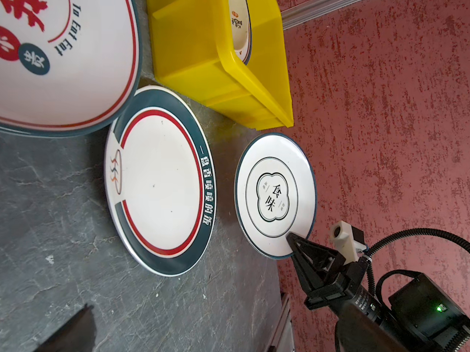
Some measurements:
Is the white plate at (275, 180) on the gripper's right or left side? Right.
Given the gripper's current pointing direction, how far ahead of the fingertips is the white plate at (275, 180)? 313 millimeters.
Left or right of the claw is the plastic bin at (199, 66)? Left.
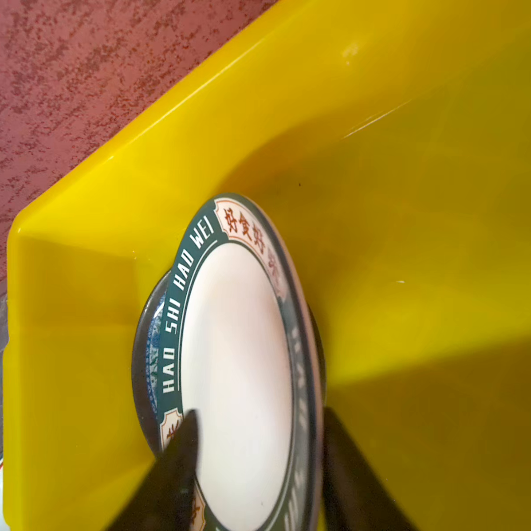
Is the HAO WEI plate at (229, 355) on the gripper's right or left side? Left.
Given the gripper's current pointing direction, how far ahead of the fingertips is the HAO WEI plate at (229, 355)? 48 millimeters.
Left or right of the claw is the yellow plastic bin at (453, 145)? Right.
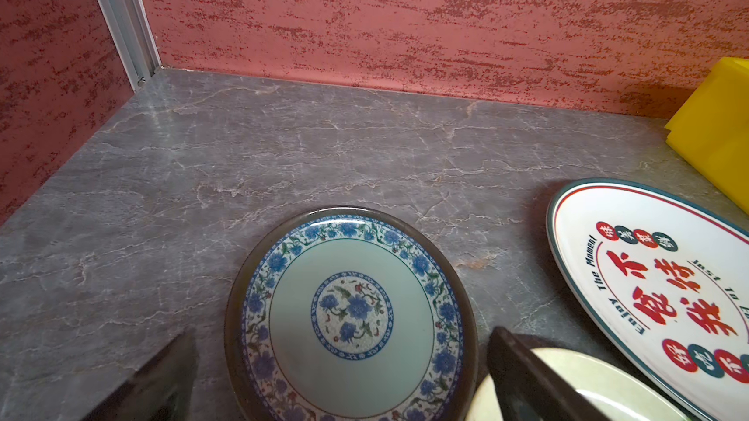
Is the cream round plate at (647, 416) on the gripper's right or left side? Right.
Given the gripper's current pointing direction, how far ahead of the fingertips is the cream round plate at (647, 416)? 27 millimeters.
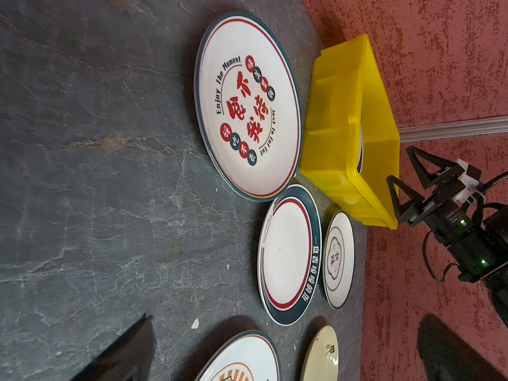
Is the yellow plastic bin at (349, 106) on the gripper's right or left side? Right.
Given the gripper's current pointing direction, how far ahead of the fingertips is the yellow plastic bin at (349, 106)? 351 millimeters.
